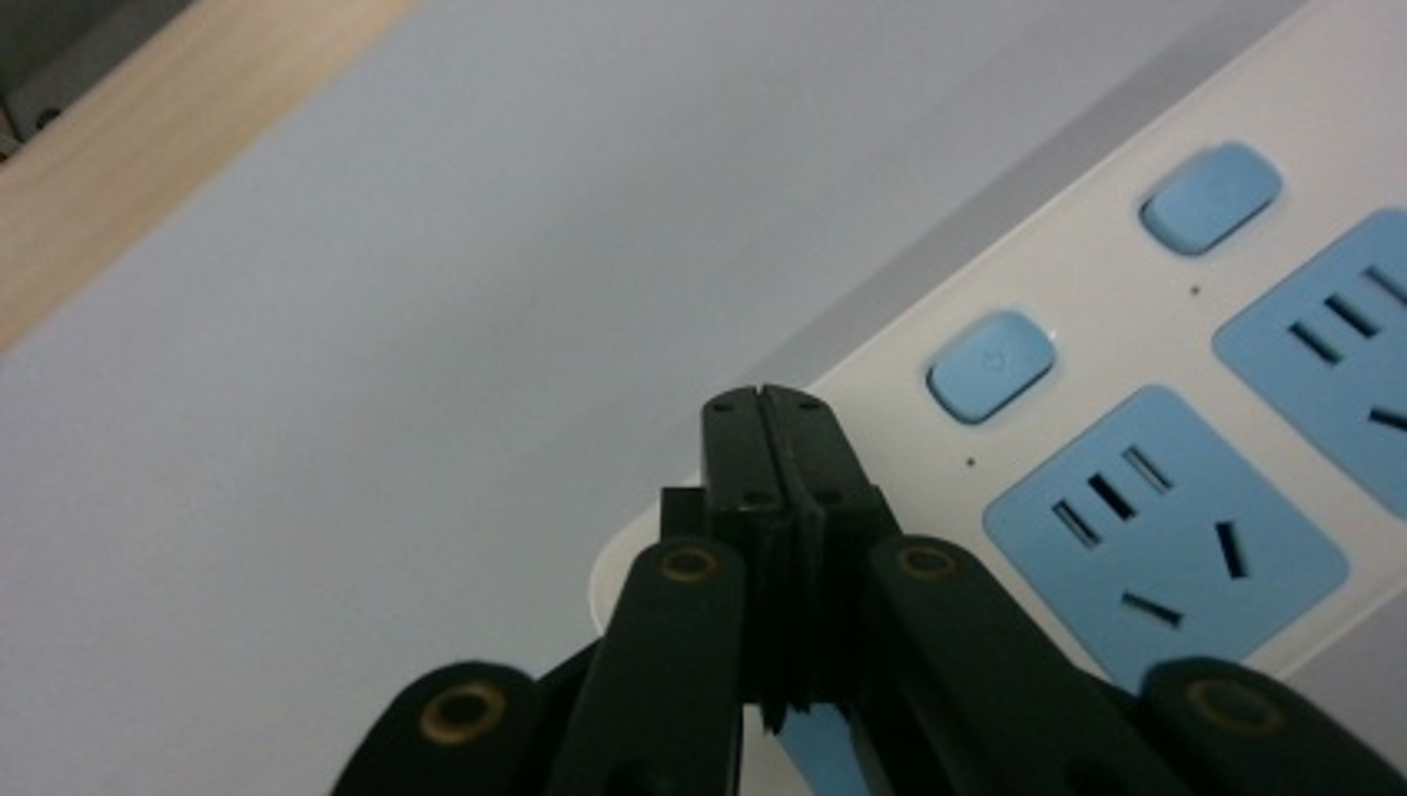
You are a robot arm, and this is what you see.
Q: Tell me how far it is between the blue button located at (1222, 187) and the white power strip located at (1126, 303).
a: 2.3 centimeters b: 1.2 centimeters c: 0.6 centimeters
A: a
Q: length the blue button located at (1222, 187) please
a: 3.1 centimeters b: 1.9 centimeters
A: b
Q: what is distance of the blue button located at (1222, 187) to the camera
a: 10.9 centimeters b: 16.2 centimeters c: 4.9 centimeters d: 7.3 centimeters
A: a
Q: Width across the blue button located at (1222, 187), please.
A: 1.2 centimeters.
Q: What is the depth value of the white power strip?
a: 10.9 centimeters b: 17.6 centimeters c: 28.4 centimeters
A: a
